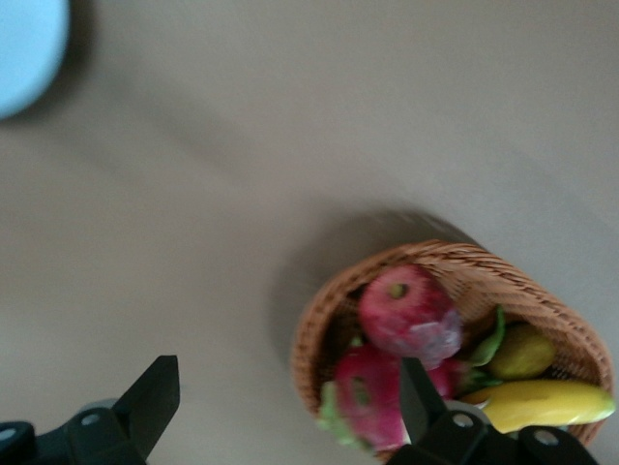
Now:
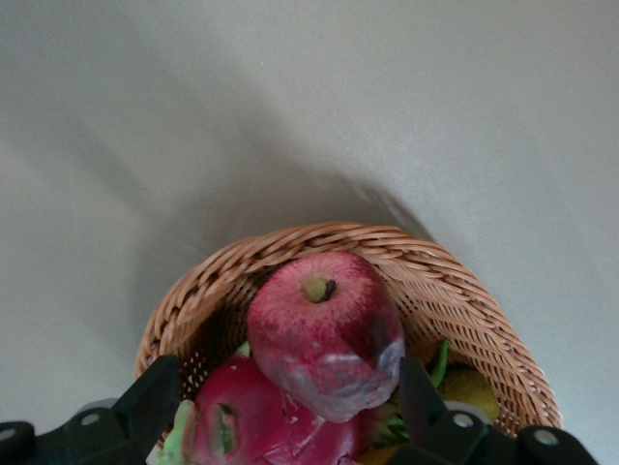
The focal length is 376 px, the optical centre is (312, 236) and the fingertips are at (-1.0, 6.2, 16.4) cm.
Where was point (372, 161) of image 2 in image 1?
[409, 196]
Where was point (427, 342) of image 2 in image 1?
[486, 310]
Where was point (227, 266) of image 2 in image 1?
[335, 290]
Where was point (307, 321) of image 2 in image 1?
[395, 310]
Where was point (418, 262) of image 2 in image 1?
[457, 258]
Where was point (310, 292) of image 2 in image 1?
[393, 293]
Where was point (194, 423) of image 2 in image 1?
[338, 393]
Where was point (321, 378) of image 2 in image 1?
[411, 340]
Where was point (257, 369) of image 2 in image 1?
[372, 347]
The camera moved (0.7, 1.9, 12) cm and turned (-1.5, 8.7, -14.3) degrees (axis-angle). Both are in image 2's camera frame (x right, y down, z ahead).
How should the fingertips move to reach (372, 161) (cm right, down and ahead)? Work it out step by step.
Match in image 1: (409, 196)
Lens distortion: small
Without the rotation = (409, 196) rotated by (1.5, -8.7, 14.3) degrees = (358, 205)
Shift in y = 205 - 161 = 44 px
Pixels from centre = 205 - 236 = -31 px
Depth = (focal length * move down - pixels from centre * move ahead) / shift = (376 * 1.9 - (-31) * 12) / 44 = (714.4 - (-372)) / 44 = 1086.4 / 44 = 24.7 cm
Right of the camera = (x - centre x) * depth / focal length = (372 - 312) * 24.7 / 376 = 3.9 cm
Down from the camera = (y - centre y) * depth / focal length = (161 - 236) * 24.7 / 376 = -4.9 cm
Offset = (right, down, depth) - fingertips = (3.9, -4.9, 24.7) - (-1.0, 6.2, 16.4) = (4.9, -11.1, 8.3) cm
Is that point where the fingertips would close? no
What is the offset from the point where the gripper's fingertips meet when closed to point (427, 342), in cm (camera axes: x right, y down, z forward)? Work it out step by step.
Match in image 1: (486, 310)
Lens distortion: small, but the point shifts too little to triangulate reliably
Estimated depth: about 30.2 cm
Right of the camera = (x - centre x) * depth / focal length = (427 - 312) * 30.2 / 376 = 9.2 cm
Down from the camera = (y - centre y) * depth / focal length = (342 - 236) * 30.2 / 376 = 8.5 cm
Offset = (right, down, depth) - fingertips = (9.2, 8.5, 30.2) - (-1.0, 6.2, 16.4) = (10.2, 2.3, 13.8) cm
Is that point where the fingertips would close? no
